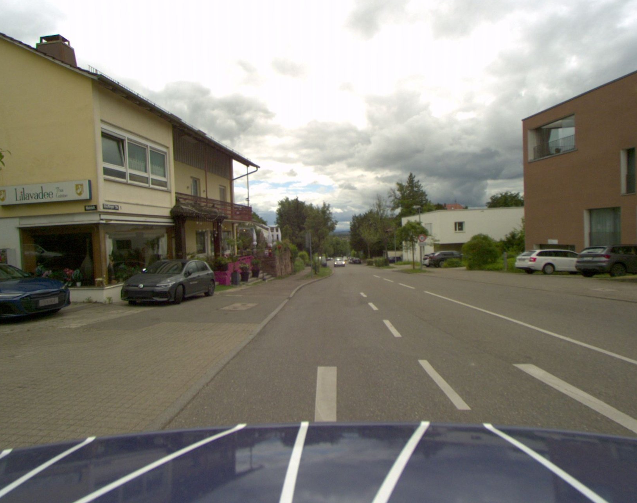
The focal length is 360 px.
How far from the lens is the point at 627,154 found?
68.2 ft

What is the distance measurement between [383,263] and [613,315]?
37441 millimetres

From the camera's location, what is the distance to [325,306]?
11.4 meters

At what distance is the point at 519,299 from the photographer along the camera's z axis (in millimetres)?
12033

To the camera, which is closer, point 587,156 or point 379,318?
point 379,318

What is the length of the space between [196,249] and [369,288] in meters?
9.94

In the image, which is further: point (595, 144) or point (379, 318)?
point (595, 144)

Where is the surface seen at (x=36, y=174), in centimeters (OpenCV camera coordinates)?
(-910, -248, 1103)

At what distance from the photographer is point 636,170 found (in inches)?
794

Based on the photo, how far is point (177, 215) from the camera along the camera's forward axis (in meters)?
14.7

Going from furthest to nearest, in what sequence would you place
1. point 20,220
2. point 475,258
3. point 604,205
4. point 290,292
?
1. point 475,258
2. point 604,205
3. point 290,292
4. point 20,220

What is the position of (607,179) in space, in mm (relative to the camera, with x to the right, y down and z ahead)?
(17036, -4290, 21684)

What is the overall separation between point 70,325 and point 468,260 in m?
26.9

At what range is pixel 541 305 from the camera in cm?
1066

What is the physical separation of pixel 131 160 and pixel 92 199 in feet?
16.6

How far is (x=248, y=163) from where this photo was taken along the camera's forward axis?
2356cm

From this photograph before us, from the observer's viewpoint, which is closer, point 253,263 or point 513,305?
point 513,305

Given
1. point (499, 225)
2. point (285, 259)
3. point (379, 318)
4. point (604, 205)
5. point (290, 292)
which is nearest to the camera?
point (379, 318)

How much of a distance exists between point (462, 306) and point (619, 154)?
18110 mm

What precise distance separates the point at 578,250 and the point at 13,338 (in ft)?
94.0

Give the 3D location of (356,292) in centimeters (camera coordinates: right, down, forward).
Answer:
(154, 174, 1506)

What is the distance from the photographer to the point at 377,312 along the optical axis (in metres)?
9.87

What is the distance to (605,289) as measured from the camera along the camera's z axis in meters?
13.4
